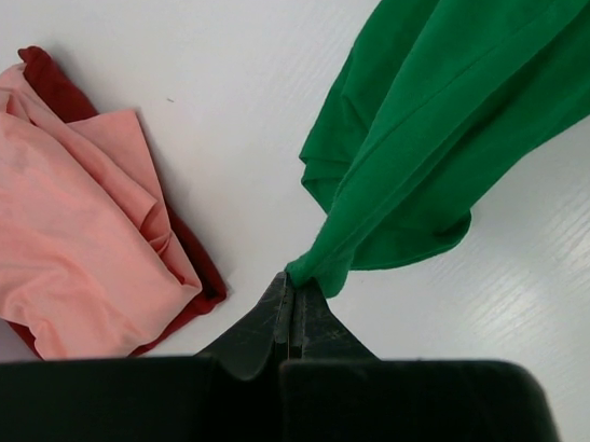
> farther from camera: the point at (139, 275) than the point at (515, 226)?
Yes
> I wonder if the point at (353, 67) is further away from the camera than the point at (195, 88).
No
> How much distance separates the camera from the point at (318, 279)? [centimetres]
About 13.9 cm
